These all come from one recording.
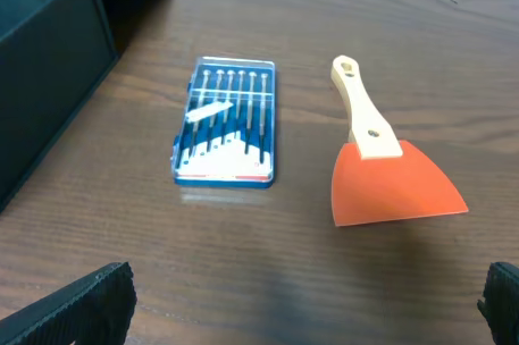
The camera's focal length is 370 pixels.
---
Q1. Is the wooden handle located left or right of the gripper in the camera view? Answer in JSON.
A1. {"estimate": "right"}

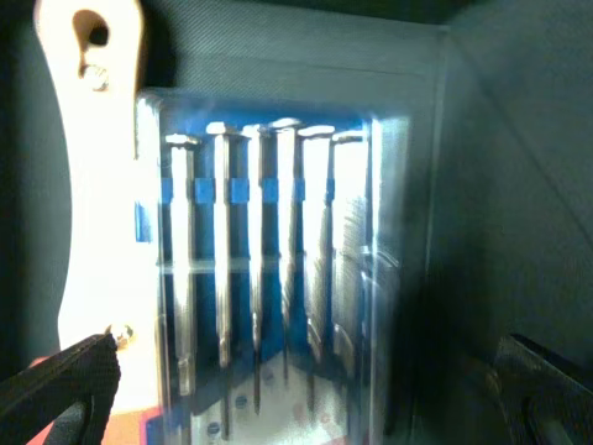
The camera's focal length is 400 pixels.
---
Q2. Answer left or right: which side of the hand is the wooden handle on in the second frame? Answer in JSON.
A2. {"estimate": "left"}

